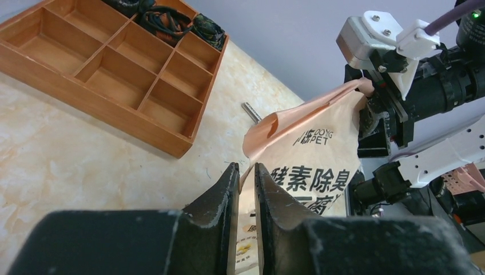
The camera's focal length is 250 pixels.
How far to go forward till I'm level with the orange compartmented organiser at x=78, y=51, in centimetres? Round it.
~25 cm.
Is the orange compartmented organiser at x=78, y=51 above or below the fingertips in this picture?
Above.
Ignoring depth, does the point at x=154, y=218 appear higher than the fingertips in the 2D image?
No.
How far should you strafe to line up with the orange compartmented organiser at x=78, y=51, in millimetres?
254 mm to the left.
